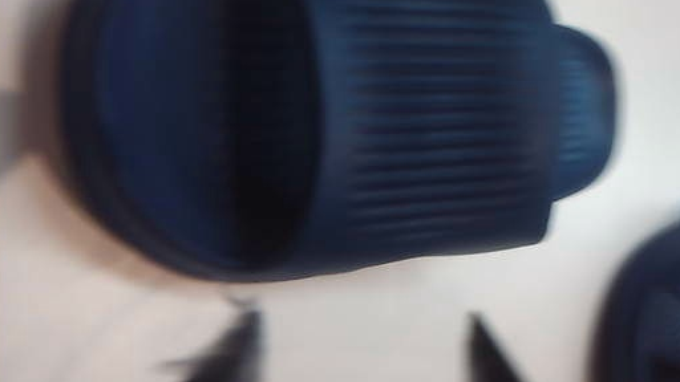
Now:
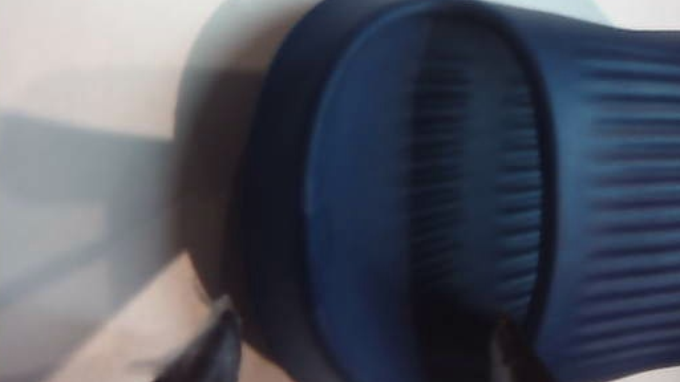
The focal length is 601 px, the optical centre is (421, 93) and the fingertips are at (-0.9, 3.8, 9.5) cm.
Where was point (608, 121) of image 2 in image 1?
[370, 40]
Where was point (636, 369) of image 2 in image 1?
[416, 251]
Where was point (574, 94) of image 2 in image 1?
[337, 16]
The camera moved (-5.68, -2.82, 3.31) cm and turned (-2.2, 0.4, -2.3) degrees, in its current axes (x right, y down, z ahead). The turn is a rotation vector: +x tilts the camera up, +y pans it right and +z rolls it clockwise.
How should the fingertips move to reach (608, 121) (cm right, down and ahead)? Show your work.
Same point in image 1: (370, 40)
Lens distortion: small
Without the rotation = (370, 40) rotated by (2.2, -0.4, 2.3) degrees = (368, 15)
Parallax in x = 368 - 608 = -240 px
Pixels from centre = 368 - 421 = -53 px
Depth = (focal length * move right - pixels from centre * move ahead) / parallax = (601 * (-5.68) - (-53) * 3.31) / (-240) = (-3413.68 - (-175.43)) / (-240) = -3238.25 / (-240) = 13.5 cm
Right of the camera = (x - centre x) * depth / focal length = (608 - 421) * 13.5 / 601 = 4.2 cm
Down from the camera = (y - centre y) * depth / focal length = (121 - 93) * 13.5 / 601 = 0.6 cm
From the fingertips = (right, down, depth) - fingertips = (4.2, 0.6, 13.5) - (-0.9, 3.8, 9.5) = (5.1, -3.2, 4.0) cm
Would closing now pinch that exact spot? no
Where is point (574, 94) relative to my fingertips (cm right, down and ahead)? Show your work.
Same point in image 1: (337, 16)
Lens distortion: small
Without the rotation = (337, 16) rotated by (2.2, -0.4, 2.3) degrees = (336, -11)
Parallax in x = 336 - 574 = -238 px
Pixels from centre = 336 - 421 = -85 px
Depth = (focal length * move right - pixels from centre * move ahead) / parallax = (601 * (-5.68) - (-85) * 3.31) / (-238) = (-3413.68 - (-281.35)) / (-238) = -3132.33 / (-238) = 13.2 cm
Right of the camera = (x - centre x) * depth / focal length = (574 - 421) * 13.2 / 601 = 3.4 cm
Down from the camera = (y - centre y) * depth / focal length = (94 - 93) * 13.2 / 601 = 0.0 cm
From the fingertips = (right, down, depth) - fingertips = (3.4, 0.0, 13.2) - (-0.9, 3.8, 9.5) = (4.3, -3.8, 3.7) cm
Would closing now pinch that exact spot? no
